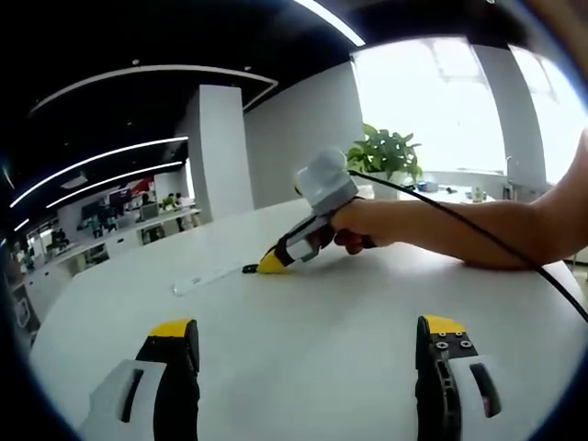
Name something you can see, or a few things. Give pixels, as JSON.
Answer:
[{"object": "black cable", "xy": [478, 229]}]

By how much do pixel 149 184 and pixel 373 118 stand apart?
6.357 meters

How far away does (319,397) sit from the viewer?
0.318 ft

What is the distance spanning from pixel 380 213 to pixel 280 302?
164mm

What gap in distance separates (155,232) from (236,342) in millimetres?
4626

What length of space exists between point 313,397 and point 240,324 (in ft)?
0.370

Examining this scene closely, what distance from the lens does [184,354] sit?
6.1cm

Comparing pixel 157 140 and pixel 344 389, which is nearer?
pixel 344 389

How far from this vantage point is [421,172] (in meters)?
0.780

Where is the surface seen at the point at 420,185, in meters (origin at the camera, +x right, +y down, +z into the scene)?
(0.750, -0.301, 1.059)

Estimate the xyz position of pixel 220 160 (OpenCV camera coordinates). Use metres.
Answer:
(-1.097, -0.961, 2.313)

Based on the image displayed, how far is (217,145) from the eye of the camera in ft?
7.317

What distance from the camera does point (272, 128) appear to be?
291.9 centimetres

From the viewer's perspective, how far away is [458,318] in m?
0.130

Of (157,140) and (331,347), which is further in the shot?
(157,140)

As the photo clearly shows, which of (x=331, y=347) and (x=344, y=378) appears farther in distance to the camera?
(x=331, y=347)

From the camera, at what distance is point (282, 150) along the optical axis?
293.5cm

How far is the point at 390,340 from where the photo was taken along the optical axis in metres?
0.136
